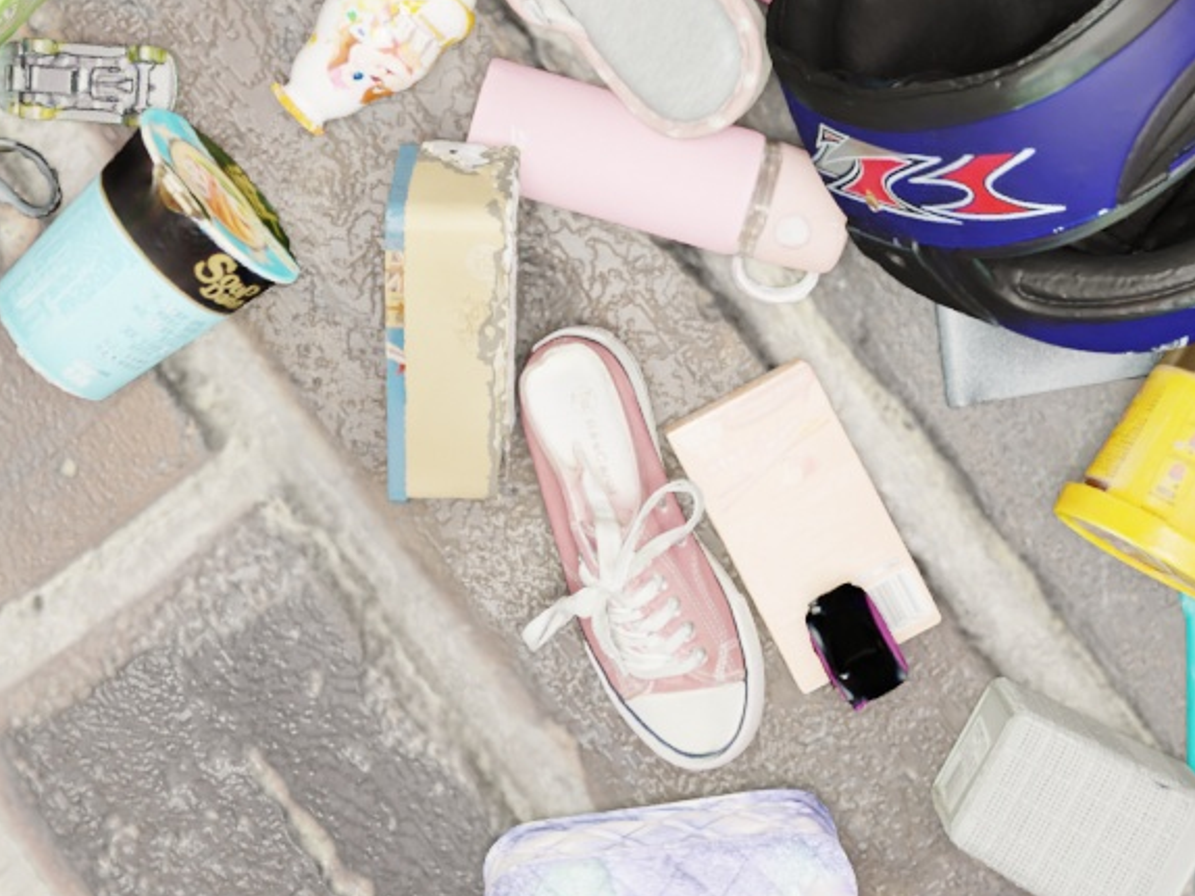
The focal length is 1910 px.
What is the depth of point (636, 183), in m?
0.949
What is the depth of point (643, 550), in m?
0.914
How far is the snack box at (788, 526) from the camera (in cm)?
100.5
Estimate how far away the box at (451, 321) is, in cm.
94.0
